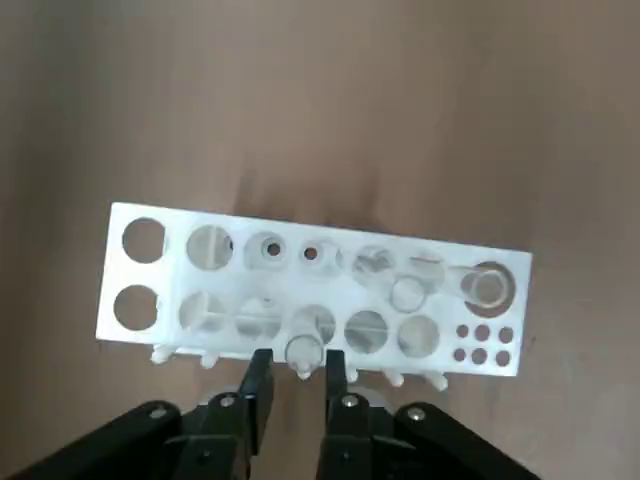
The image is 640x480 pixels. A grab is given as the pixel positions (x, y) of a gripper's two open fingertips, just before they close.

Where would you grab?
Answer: [[313, 351], [330, 211]]

